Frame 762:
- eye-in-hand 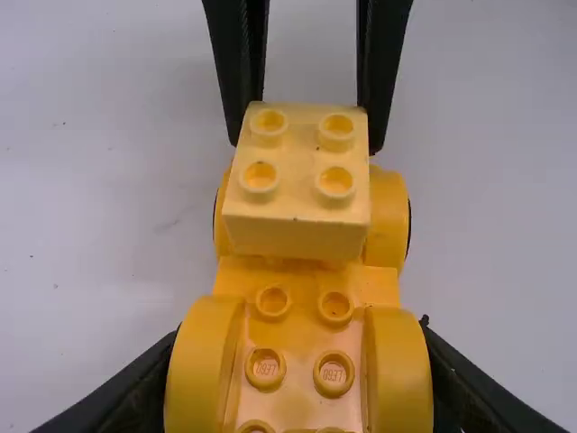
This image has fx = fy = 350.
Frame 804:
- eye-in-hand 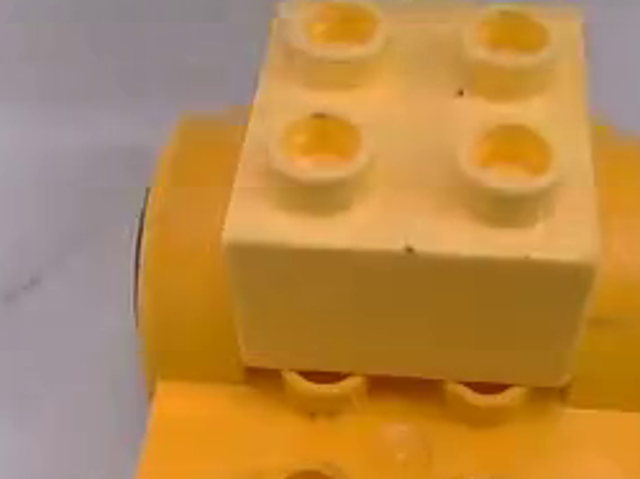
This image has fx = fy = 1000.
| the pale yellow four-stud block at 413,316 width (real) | 3 cm |
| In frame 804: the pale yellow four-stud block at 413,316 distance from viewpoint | 9 cm |
